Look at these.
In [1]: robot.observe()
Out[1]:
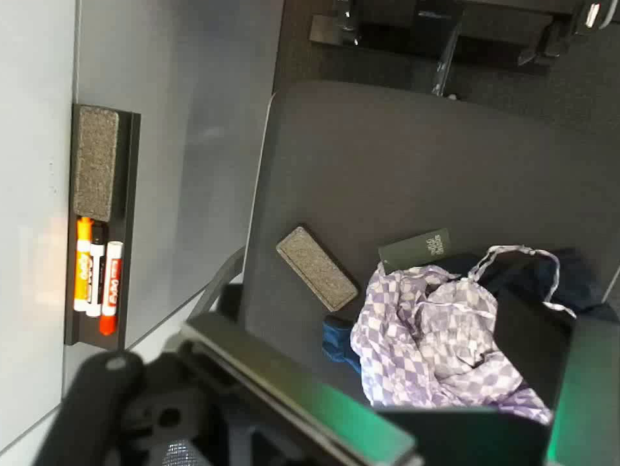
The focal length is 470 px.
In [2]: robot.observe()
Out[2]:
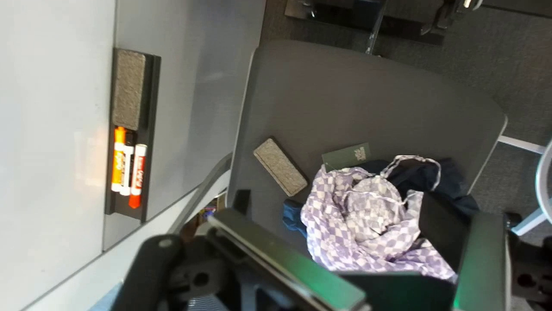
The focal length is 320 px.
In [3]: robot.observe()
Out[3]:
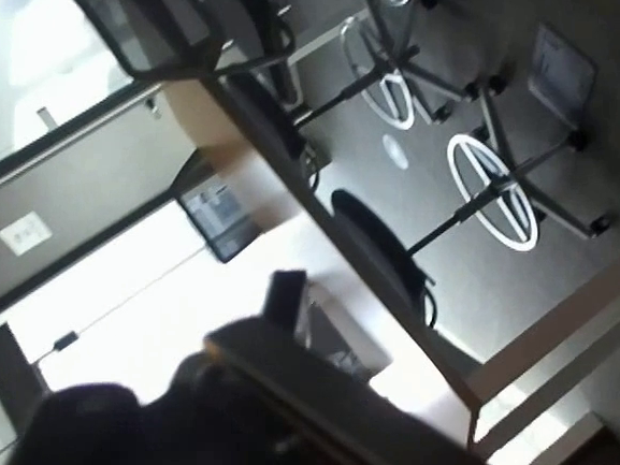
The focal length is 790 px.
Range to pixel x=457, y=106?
2710 mm.
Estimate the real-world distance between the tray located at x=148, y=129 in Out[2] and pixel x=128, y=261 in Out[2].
364 mm.
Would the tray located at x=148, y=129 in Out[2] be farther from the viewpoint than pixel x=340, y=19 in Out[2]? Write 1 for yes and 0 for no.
0
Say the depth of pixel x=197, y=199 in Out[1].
986 mm.
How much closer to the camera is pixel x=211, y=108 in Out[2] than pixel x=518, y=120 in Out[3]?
1384 mm.
